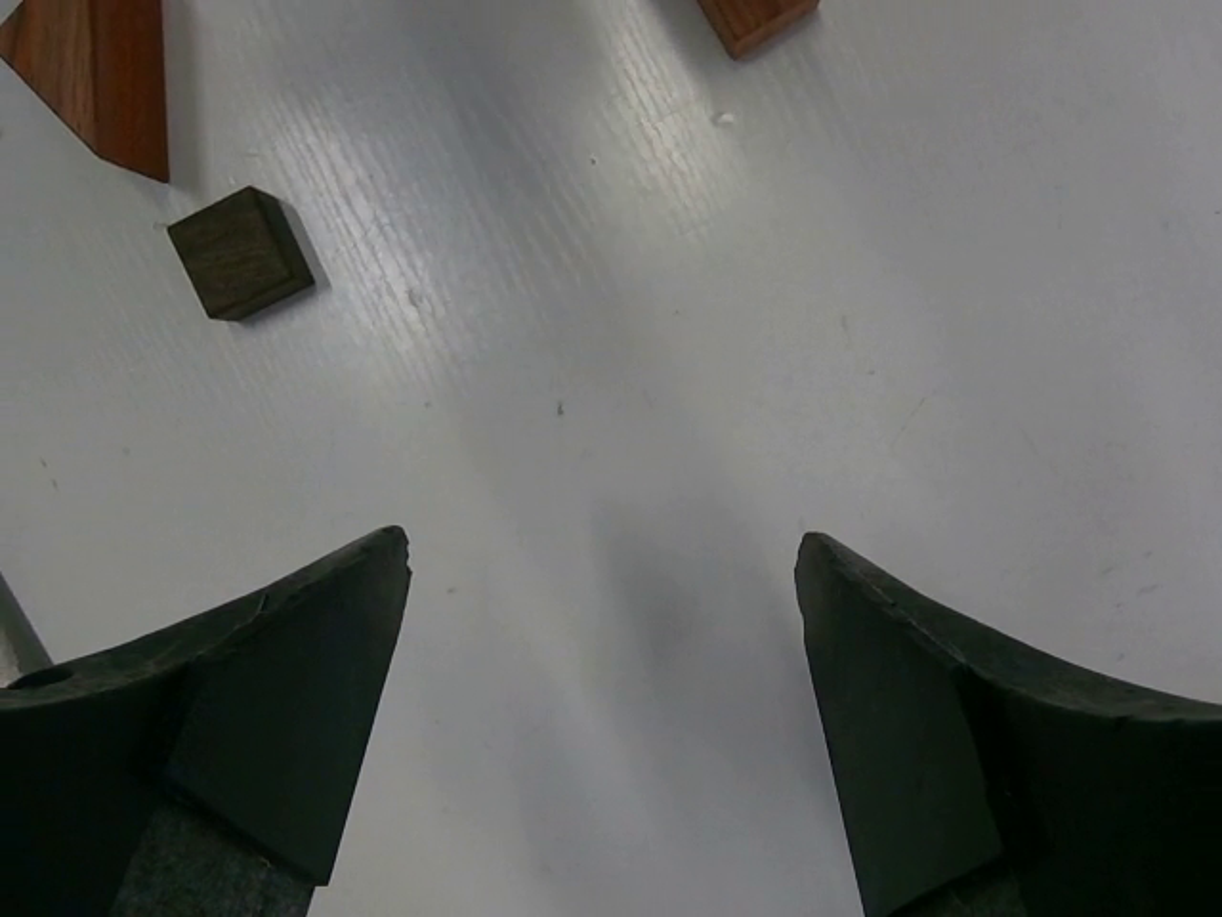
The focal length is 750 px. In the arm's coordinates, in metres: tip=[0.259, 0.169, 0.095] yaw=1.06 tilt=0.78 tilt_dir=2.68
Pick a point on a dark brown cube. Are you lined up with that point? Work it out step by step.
Dark brown cube: at (239, 253)
Going straight down, the gripper lands at: (626, 487)
Error right in the image ≈ -0.114 m
Error up in the image ≈ 0.070 m
Image right, in the arm's axes = (cos(yaw), sin(yaw)) = (cos(1.06), sin(1.06)) = (0.489, 0.872)
Image up, in the arm's axes = (-sin(yaw), cos(yaw)) = (-0.872, 0.489)
Move = error right × image right + error up × image up = -0.114 × (0.489, 0.872) + 0.070 × (-0.872, 0.489) = (-0.117, -0.065) m
New position = tip + move = (0.259, 0.169) + (-0.117, -0.065) = (0.142, 0.104) m
Distance to move = √((-0.117)² + (-0.065)²) = 0.134 m
Lined up (within 0.02 m)? 0.134 ≥ 0.02, so no
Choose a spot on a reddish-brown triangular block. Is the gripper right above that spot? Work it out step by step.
Reddish-brown triangular block: at (90, 56)
Going straight down, the gripper lands at: (626, 487)
Error right in the image ≈ -0.143 m
Error up in the image ≈ 0.120 m
Image right, in the arm's axes = (cos(yaw), sin(yaw)) = (cos(1.06), sin(1.06)) = (0.489, 0.872)
Image up, in the arm's axes = (-sin(yaw), cos(yaw)) = (-0.872, 0.489)
Move = error right × image right + error up × image up = -0.143 × (0.489, 0.872) + 0.120 × (-0.872, 0.489) = (-0.175, -0.066) m
New position = tip + move = (0.259, 0.169) + (-0.175, -0.066) = (0.084, 0.103) m
Distance to move = √((-0.175)² + (-0.066)²) = 0.187 m
Lined up (within 0.02 m)? 0.187 ≥ 0.02, so no
